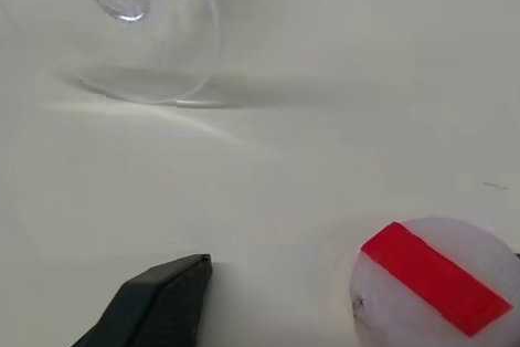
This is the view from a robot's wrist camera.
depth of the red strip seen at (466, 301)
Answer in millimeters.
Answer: Approximately 78 millimeters.
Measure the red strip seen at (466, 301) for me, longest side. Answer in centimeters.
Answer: Approximately 2.6 centimeters.
